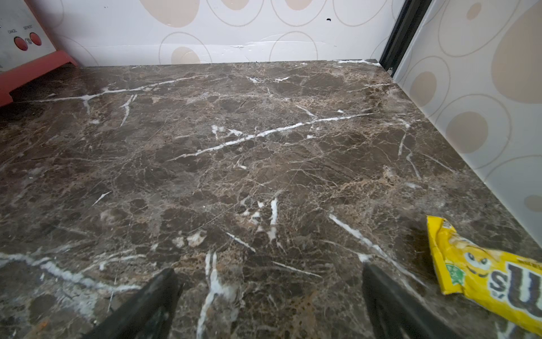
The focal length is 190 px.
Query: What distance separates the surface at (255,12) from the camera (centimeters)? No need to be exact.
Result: 34
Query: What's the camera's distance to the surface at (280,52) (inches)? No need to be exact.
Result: 15
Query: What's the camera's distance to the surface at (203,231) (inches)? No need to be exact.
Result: 7
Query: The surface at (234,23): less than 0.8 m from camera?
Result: Yes
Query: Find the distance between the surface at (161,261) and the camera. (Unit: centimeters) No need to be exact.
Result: 16
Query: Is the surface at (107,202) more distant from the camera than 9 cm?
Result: Yes
